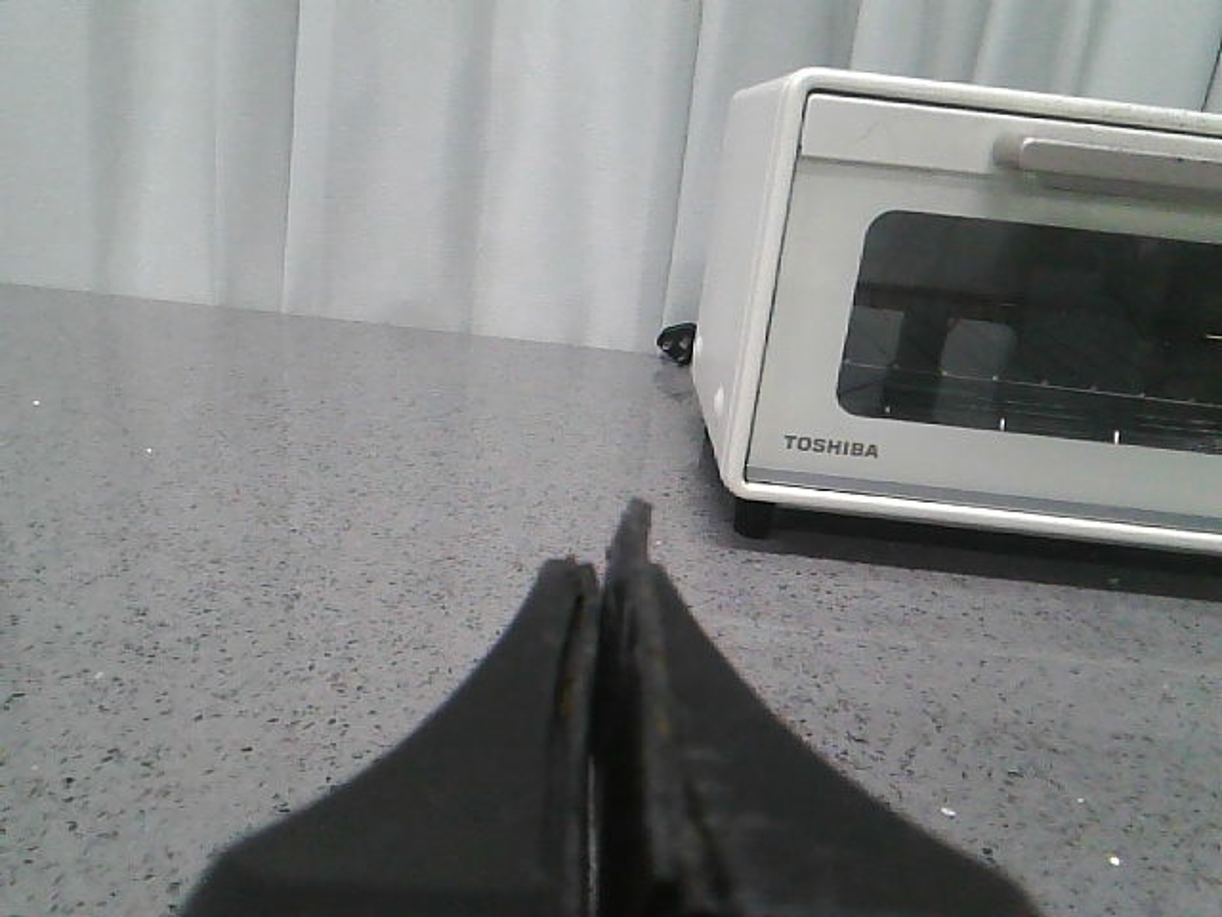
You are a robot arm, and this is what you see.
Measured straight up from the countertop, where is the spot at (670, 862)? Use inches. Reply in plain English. Its height is 4.9 inches.
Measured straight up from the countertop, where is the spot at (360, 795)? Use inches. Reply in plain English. It's 5.0 inches up.
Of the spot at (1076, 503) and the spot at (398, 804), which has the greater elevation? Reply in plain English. The spot at (398, 804) is higher.
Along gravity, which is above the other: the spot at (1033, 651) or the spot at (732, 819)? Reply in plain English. It's the spot at (732, 819).
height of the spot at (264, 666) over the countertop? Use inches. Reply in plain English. Its height is 0.0 inches.
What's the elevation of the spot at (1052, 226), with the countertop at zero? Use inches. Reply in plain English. It's 6.1 inches up.
